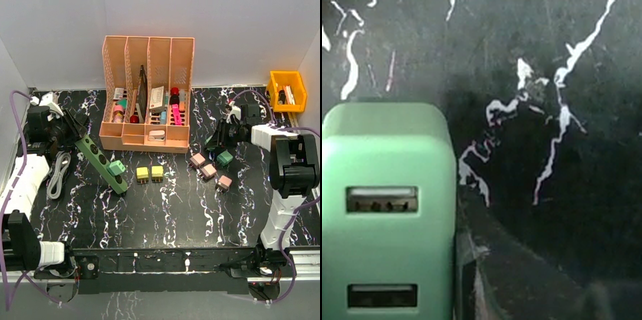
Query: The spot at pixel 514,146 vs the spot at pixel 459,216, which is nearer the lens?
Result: The closer one is the spot at pixel 459,216.
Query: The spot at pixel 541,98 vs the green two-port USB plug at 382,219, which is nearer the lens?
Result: The closer one is the green two-port USB plug at 382,219.
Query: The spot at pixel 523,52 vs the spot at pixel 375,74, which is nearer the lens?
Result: The closer one is the spot at pixel 523,52.
